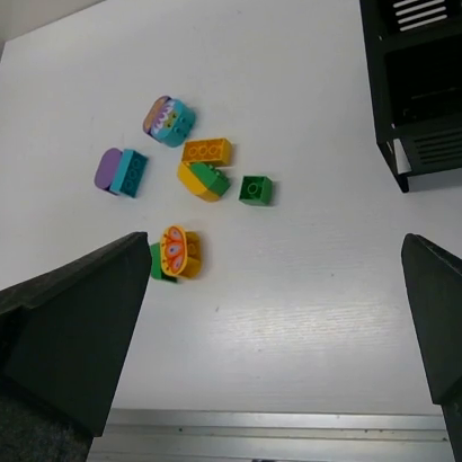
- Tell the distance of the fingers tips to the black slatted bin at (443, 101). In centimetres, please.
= 37.2
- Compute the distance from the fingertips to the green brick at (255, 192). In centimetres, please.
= 38.4
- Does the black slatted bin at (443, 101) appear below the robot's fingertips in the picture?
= no
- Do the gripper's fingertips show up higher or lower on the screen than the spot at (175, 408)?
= higher
